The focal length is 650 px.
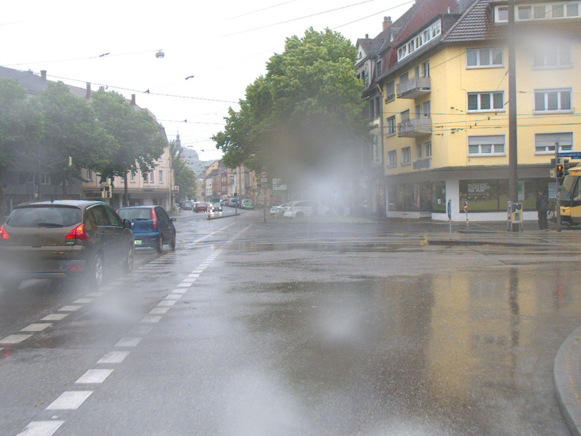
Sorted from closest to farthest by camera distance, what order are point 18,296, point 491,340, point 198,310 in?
point 491,340 < point 198,310 < point 18,296

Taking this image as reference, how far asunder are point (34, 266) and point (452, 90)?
120ft

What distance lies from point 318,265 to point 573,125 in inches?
1274

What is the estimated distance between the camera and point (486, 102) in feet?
142

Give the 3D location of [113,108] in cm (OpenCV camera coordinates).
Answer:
(-2115, -1251, 7762)

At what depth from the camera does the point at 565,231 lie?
30106 millimetres

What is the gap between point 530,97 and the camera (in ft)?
140

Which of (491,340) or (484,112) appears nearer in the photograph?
(491,340)

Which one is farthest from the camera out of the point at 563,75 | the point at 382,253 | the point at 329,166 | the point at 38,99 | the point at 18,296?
the point at 38,99

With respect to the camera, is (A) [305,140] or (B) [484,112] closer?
(B) [484,112]

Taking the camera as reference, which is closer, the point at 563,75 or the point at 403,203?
the point at 563,75

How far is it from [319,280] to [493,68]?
33893 millimetres

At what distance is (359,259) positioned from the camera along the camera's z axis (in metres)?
17.5

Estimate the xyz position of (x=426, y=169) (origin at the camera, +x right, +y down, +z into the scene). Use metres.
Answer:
(9.94, -3.35, 47.63)

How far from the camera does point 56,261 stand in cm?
1094

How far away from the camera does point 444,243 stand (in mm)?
22617

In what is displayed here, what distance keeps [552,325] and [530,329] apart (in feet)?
1.54

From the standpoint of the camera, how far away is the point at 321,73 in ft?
158

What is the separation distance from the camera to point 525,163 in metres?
42.7

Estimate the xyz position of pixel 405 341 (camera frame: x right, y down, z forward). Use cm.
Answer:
(132, 135, 752)

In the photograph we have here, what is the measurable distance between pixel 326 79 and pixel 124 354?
138ft

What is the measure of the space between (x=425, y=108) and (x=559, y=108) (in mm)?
9131

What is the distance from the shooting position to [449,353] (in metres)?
6.91
